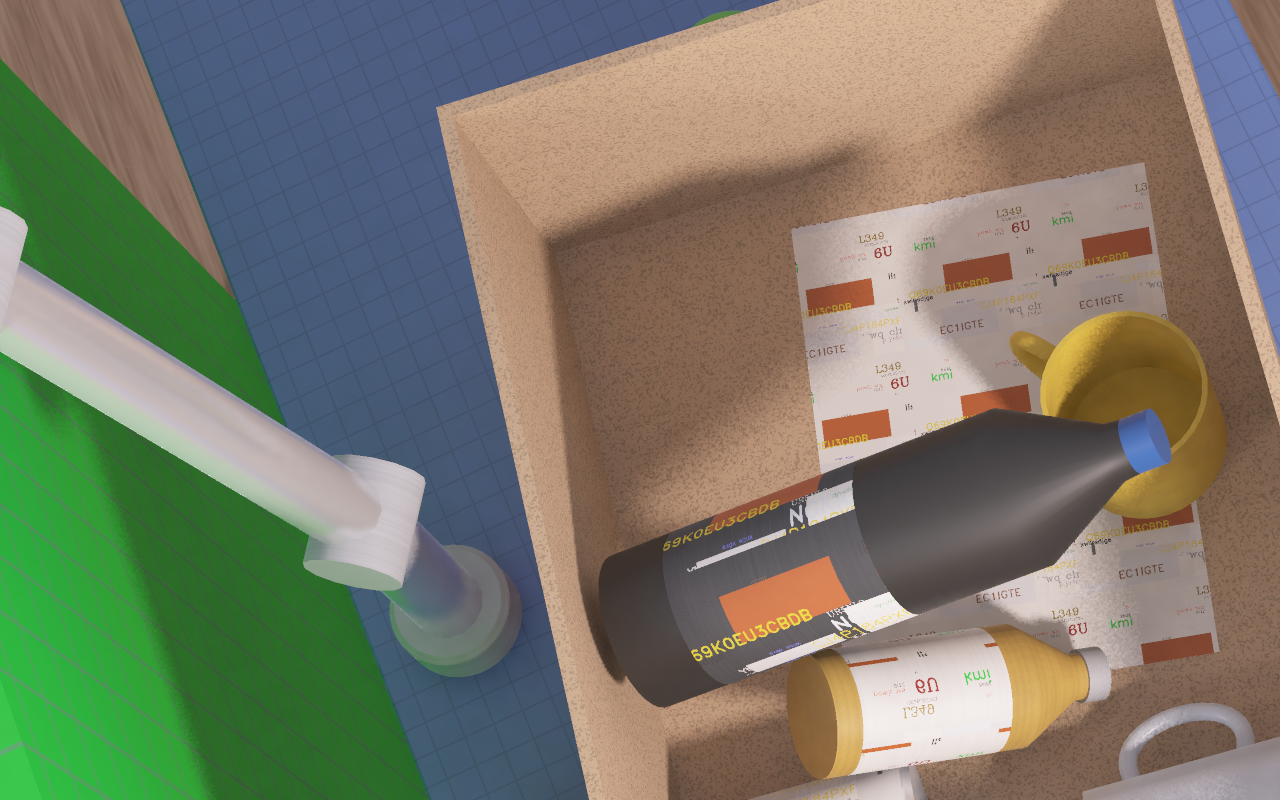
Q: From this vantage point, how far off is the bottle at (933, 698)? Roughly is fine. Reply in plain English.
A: Somewhere near 2.3 meters.
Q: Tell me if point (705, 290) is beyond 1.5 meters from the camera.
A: Yep.
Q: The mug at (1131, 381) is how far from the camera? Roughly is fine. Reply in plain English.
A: Roughly 2.4 meters.
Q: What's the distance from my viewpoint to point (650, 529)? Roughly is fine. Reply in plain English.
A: Its depth is about 2.5 meters.
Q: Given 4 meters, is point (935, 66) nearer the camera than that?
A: Yep.
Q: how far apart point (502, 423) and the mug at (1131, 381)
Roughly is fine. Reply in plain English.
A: The distance is about 0.4 meters.
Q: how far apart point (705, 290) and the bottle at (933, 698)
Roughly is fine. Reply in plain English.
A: That's roughly 0.3 meters.
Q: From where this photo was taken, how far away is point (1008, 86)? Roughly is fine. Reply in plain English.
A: Somewhere near 2.5 meters.
